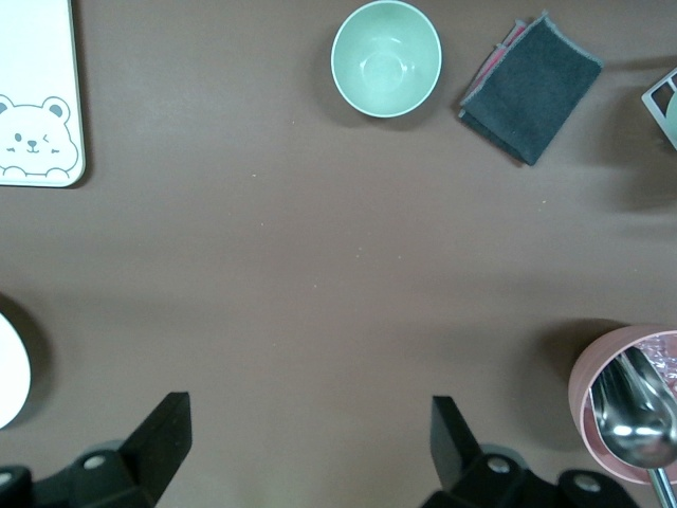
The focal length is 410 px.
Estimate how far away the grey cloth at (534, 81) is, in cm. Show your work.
Actual size ≈ 14.3 cm
Edge pixels: (491, 141), (566, 38)
Size in pixels = √((566 − 491)² + (141 − 38)²) = 127 px
Distance from the camera = focal length × actual size ÷ size in pixels = 410 × 14.3 ÷ 127 = 46.2 cm
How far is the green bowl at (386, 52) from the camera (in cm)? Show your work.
Actual size ≈ 12.5 cm
Edge pixels: (331, 58), (441, 58)
Size in pixels = 441 − 331 = 110 px
Distance from the camera = focal length × actual size ÷ size in pixels = 410 × 12.5 ÷ 110 = 46.6 cm
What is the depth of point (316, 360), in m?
0.571
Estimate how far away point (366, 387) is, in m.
0.577
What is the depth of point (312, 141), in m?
0.515
